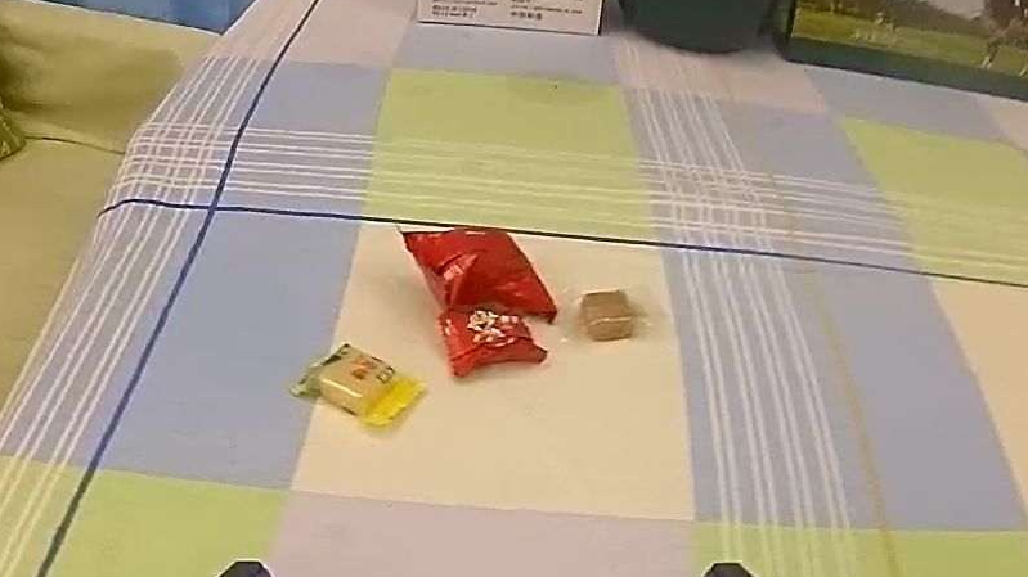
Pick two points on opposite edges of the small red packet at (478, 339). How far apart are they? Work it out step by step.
Real size: about 3.6 cm
Edge pixels: (443, 346), (530, 329)
Size in the image = sqrt((530 - 443)^2 + (346 - 329)^2) = 89 px
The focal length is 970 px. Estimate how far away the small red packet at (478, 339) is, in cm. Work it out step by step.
Distance = focal length * real size / size in the image = 970 * 3.6 / 89 = 39.2 cm
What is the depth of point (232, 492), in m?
0.335
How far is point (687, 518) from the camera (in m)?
0.343
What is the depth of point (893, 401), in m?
0.398
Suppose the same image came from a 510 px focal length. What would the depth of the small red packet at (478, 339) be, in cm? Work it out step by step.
Distance = focal length * real size / size in the image = 510 * 3.6 / 89 = 20.6 cm
